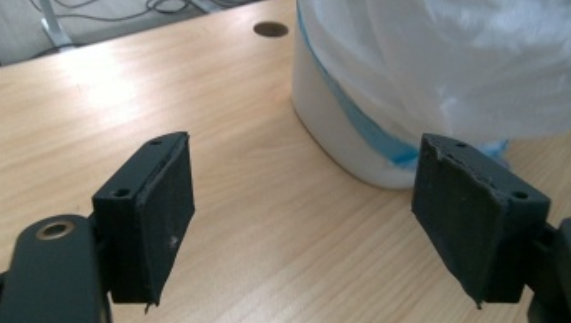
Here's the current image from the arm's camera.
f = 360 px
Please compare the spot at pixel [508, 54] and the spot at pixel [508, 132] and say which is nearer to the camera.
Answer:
spot at pixel [508, 54]
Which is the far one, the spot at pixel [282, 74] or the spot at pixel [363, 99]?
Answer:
spot at pixel [282, 74]
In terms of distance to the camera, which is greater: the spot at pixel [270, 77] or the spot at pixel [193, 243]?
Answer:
spot at pixel [270, 77]
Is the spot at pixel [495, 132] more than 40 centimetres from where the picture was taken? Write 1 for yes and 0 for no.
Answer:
0
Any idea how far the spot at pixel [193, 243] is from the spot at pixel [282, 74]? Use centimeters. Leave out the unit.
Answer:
23.9
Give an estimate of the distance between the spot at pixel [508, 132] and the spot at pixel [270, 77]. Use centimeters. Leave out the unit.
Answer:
27.1
